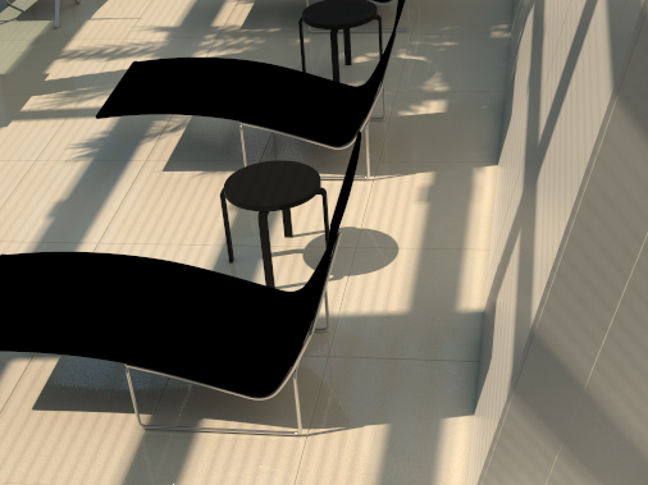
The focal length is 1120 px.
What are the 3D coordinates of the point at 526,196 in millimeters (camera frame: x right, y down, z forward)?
(964, -204, 5554)

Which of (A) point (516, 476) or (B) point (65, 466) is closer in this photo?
(A) point (516, 476)

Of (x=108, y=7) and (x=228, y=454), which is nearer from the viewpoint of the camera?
(x=228, y=454)

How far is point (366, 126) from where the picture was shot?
7.55 metres

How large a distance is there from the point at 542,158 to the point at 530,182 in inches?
9.6

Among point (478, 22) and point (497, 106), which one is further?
point (478, 22)

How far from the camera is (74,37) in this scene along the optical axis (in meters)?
10.4

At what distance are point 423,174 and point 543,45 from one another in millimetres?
1406

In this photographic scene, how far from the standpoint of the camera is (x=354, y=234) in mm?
7119

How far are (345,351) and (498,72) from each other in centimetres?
375

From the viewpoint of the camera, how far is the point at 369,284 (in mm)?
6607

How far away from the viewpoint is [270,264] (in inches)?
258

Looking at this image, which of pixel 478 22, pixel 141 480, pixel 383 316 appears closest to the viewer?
pixel 141 480

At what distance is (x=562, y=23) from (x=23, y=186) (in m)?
3.93

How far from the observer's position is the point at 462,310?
6309mm

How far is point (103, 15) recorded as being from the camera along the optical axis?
35.5ft

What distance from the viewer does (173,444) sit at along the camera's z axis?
5.45 m

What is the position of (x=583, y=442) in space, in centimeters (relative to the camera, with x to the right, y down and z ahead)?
(106, 79, 450)

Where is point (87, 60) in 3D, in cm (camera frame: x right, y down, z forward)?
(-196, -145, 994)

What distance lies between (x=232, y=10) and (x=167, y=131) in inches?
95.3

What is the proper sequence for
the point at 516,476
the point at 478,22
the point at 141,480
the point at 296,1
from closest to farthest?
the point at 516,476, the point at 141,480, the point at 478,22, the point at 296,1

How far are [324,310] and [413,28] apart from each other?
4.23m

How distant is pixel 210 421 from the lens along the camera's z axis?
5.59 metres
